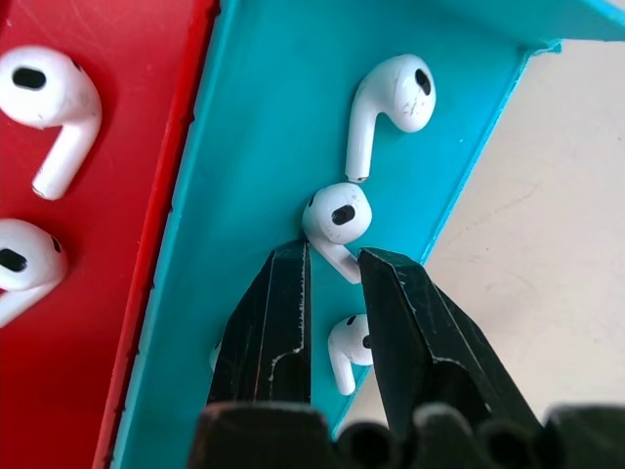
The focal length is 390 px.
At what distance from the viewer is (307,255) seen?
3.42 inches

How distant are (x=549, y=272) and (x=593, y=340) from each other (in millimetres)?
45

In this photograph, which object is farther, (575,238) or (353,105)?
(575,238)

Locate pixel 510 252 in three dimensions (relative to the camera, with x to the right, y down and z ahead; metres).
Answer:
(0.066, 0.007, 0.124)

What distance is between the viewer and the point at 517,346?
143 millimetres

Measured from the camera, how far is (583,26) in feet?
0.240

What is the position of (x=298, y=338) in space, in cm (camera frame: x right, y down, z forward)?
(-0.2, 1.7, 6.2)

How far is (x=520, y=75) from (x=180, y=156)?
3.44 inches

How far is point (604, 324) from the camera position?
0.147 metres

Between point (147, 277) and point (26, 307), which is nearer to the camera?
point (147, 277)

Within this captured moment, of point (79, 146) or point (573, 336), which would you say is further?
point (573, 336)

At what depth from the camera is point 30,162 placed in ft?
0.281

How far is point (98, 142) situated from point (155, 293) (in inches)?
1.57

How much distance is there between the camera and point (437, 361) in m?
0.061

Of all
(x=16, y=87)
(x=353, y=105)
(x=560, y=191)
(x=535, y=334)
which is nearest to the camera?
(x=16, y=87)

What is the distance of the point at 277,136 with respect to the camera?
0.091 m

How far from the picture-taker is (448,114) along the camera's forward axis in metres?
0.099

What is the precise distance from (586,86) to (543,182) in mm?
28

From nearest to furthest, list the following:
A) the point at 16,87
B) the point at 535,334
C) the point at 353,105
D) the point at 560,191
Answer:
the point at 16,87, the point at 353,105, the point at 560,191, the point at 535,334

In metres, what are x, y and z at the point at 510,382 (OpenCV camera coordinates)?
(0.032, 0.024, 0.060)

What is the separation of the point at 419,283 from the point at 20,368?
109 millimetres

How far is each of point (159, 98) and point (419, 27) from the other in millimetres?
61

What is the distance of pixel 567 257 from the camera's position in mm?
130
